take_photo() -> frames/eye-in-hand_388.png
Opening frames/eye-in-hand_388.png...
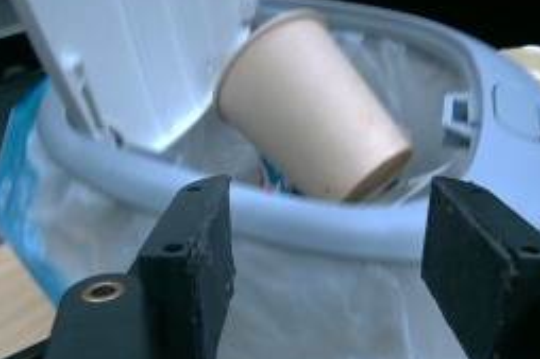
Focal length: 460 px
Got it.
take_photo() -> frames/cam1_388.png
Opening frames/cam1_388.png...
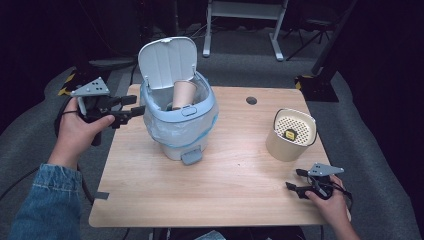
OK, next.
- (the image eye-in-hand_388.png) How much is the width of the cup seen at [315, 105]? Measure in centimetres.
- about 5.9 cm
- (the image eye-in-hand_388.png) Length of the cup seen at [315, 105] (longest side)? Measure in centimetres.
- about 9.0 cm
